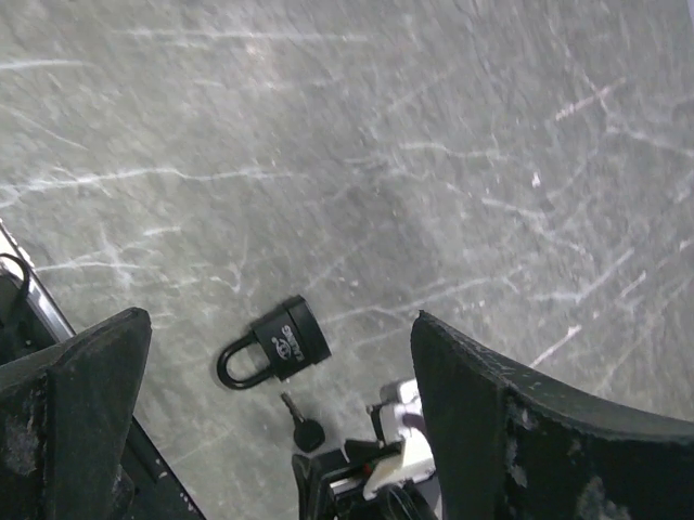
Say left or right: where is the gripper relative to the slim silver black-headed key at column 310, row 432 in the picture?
Left.
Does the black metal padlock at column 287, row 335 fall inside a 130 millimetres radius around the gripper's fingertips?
No.
